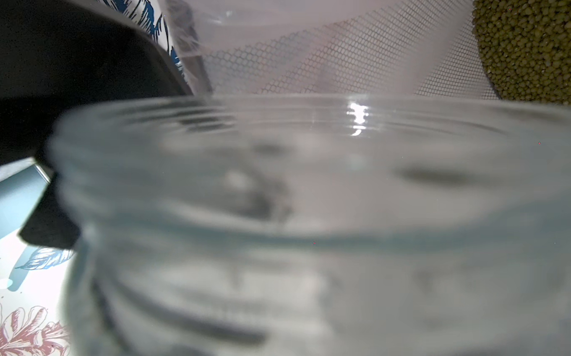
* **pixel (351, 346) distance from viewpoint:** 17.4 cm
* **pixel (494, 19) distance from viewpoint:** 21.2 cm
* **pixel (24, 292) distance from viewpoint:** 42.5 cm
